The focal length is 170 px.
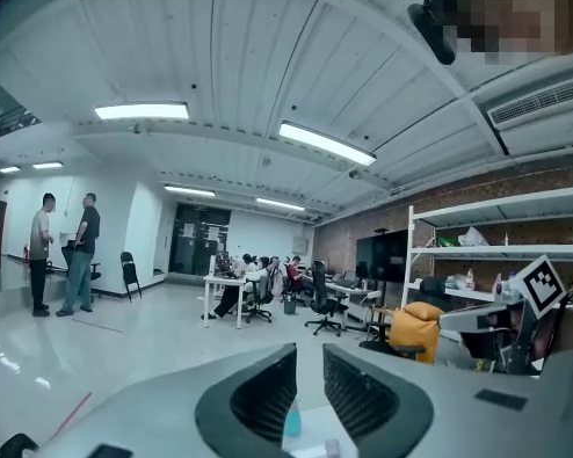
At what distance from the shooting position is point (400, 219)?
8.901ft

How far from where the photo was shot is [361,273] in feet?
9.018

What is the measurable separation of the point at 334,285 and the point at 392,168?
2417 mm

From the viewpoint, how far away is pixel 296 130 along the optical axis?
5.849ft

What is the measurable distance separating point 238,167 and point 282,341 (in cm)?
327.3

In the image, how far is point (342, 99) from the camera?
1.655 m

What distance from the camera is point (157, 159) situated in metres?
3.249

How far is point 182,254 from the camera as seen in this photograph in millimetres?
4955

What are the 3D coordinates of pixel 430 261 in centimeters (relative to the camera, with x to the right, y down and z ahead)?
(200.4, 39.2, 193.6)

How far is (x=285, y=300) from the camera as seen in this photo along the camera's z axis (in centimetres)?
353.7

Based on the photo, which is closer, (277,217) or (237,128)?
(237,128)

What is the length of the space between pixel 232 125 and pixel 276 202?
219.1cm

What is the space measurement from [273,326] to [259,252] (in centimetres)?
274.8

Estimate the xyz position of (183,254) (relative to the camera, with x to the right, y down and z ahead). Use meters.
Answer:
(-3.106, 0.685, 4.958)

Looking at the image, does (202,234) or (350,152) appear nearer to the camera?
(350,152)

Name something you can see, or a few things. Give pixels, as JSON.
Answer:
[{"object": "bar", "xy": [333, 449]}]

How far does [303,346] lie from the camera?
199.1cm

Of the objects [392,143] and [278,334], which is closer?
[392,143]
